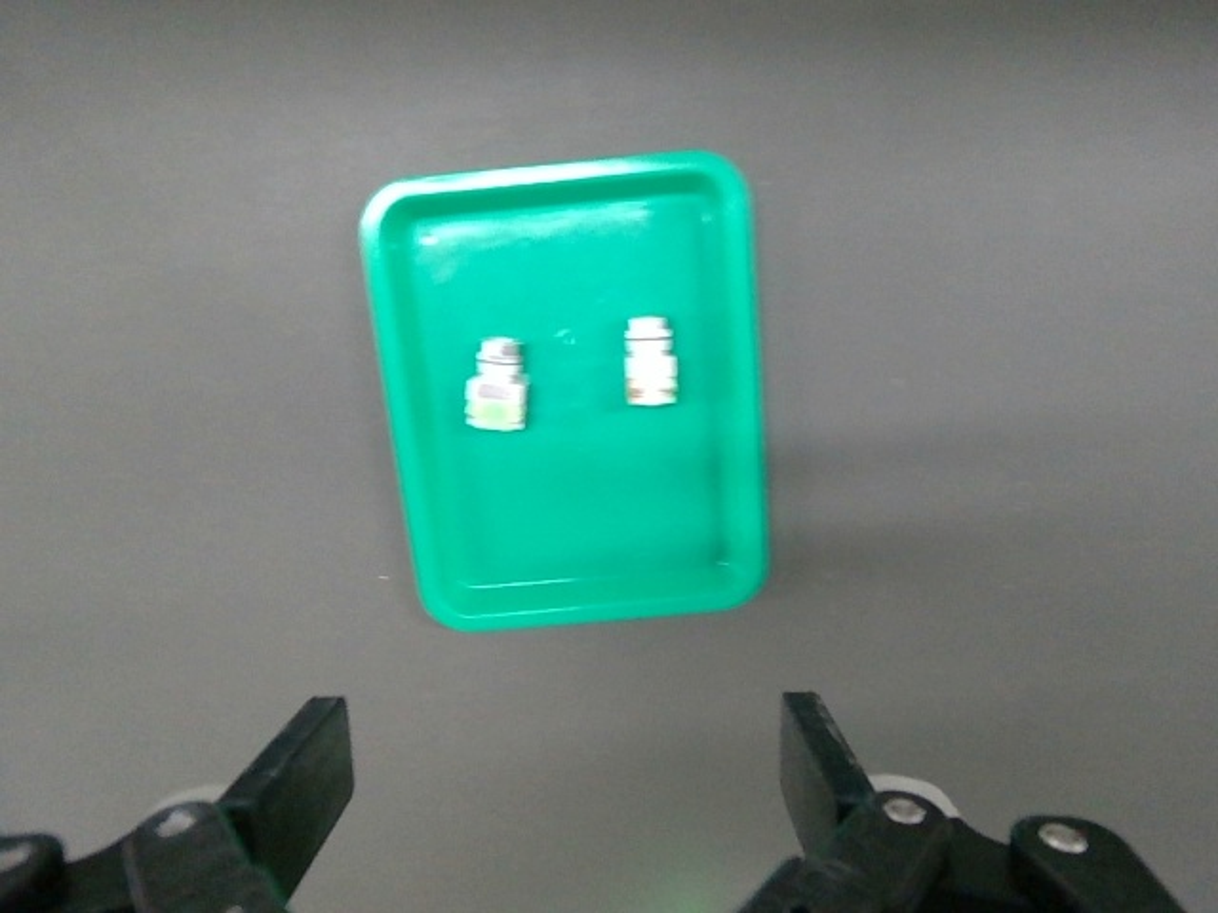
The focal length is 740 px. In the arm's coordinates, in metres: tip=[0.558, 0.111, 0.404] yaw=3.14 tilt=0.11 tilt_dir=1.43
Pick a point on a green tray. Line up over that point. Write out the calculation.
Green tray: at (606, 512)
Going straight down, the gripper lands at: (609, 440)
Gap right in the image: about -0.004 m
Gap up in the image: about -0.057 m
Image right, in the arm's axes = (cos(yaw), sin(yaw)) = (cos(3.14), sin(3.14)) = (-1.000, 0.002)
Image up, in the arm's axes = (-sin(yaw), cos(yaw)) = (-0.002, -1.000)
Move = gap right * image right + gap up * image up = -0.004 * (-1.000, 0.002) + (-0.057) * (-0.002, -1.000) = (0.004, 0.057) m
Goal = tip + move = (0.558, 0.111) + (0.004, 0.057) = (0.562, 0.168) m
Length of the move = sqrt(0.004^2 + 0.057^2) = 0.057 m
Lined up to begin with (within 0.02 m)? 0.057 >= 0.02, so no
